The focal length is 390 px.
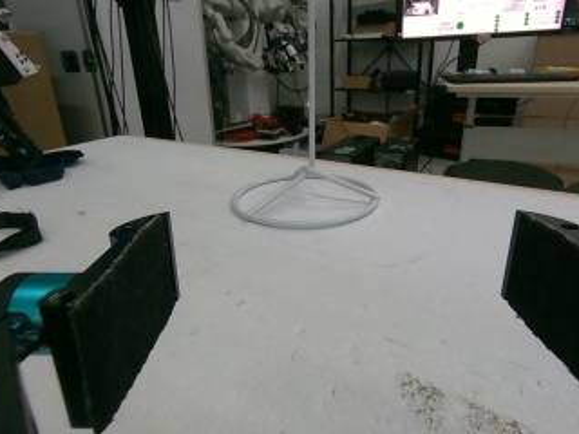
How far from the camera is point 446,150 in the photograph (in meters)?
2.781

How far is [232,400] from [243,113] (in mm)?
3394

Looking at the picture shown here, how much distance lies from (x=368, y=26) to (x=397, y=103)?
63.6 cm

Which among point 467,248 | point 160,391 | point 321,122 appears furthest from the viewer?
point 321,122

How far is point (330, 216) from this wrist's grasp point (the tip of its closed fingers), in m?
0.229

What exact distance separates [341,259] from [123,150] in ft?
1.485

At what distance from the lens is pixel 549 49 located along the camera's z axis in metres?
2.025

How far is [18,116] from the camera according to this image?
6.024 ft

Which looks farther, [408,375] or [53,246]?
[53,246]

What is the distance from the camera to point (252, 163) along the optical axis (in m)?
0.507

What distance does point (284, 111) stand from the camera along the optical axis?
342.4 centimetres

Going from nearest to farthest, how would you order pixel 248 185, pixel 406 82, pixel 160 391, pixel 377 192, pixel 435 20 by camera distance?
pixel 160 391, pixel 377 192, pixel 248 185, pixel 435 20, pixel 406 82

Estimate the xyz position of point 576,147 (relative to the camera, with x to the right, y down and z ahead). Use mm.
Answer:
(1203, -292, 1606)

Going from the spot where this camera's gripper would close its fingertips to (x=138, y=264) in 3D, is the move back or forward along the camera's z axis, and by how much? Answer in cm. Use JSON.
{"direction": "back", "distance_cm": 3.0}

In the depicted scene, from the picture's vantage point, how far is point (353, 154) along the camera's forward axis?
66.11 inches

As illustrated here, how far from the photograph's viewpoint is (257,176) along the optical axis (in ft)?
1.485

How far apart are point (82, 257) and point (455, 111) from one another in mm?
2788

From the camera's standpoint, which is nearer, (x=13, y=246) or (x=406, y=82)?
(x=13, y=246)

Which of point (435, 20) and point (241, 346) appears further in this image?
point (435, 20)

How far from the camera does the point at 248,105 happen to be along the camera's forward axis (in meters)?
3.326

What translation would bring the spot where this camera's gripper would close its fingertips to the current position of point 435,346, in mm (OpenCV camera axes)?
(59, 57, 77)

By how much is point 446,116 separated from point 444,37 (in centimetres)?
122.5

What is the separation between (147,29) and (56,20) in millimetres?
1107

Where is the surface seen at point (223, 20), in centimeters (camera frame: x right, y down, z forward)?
(-47.3, -141.5, 282.8)

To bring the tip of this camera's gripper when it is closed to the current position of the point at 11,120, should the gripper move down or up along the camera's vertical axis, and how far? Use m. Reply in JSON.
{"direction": "up", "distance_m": 0.125}

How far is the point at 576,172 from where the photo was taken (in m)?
2.163

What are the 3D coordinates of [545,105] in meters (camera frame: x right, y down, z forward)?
(1.447, -0.629, 2.169)
